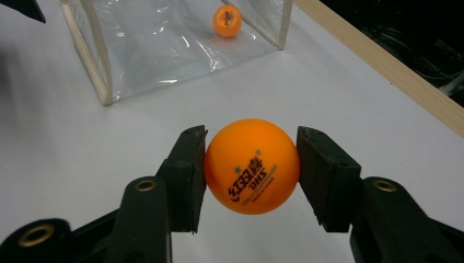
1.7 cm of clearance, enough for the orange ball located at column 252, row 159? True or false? False
